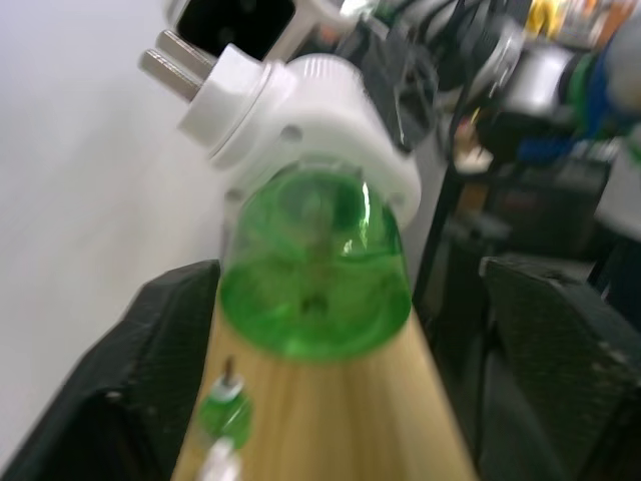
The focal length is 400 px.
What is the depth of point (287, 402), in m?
0.382
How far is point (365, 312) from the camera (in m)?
0.103
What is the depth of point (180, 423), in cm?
7.1
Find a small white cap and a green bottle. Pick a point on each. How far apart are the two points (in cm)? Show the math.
Small white cap: at (227, 94), depth ≈ 11.2 cm
Green bottle: at (314, 288), depth ≈ 10.0 cm
Gap across the image ≈ 5.9 cm
Depth gap = 11.2 − 10.0 = 1.2 cm
Distance = √(gap across the image² + depth gap²) = √(5.9² + 1.2²) = 6.0 cm
